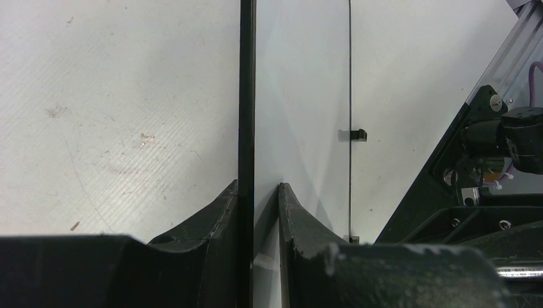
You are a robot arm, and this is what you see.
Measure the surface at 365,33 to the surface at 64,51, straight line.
I get 39.4 centimetres.
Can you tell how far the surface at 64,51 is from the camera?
It's about 30.2 centimetres away.
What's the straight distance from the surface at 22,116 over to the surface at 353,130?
Roughly 40.4 centimetres in a straight line.
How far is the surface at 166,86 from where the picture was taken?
Depth: 33.4 centimetres.
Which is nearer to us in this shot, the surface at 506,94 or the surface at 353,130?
I'd say the surface at 353,130.
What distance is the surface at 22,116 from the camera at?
Approximately 29.2 centimetres.
